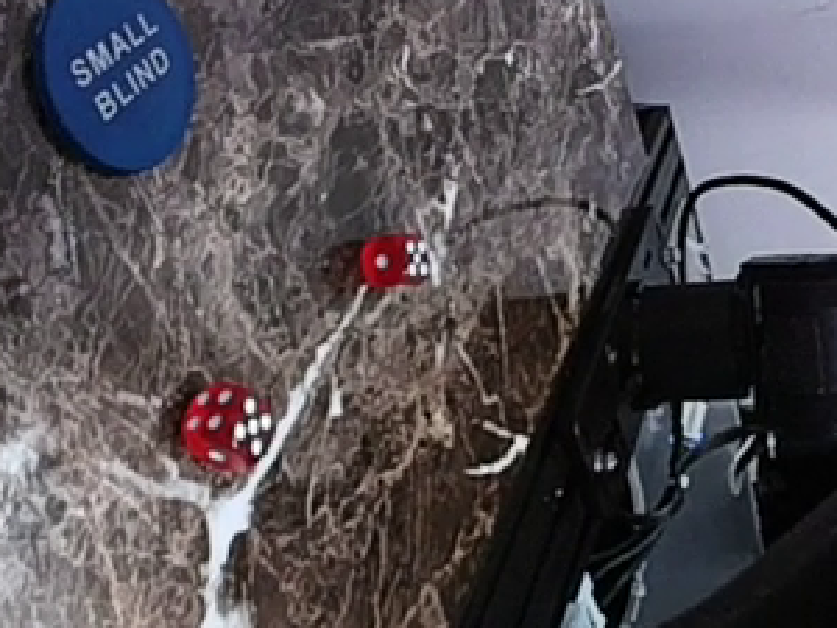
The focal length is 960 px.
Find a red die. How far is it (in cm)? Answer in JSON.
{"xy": [224, 417], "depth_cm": 21.3}
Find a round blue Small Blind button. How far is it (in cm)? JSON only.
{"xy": [112, 48], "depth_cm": 19.1}
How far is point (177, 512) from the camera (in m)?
0.214
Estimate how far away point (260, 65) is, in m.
0.245
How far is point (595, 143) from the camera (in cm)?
49.4
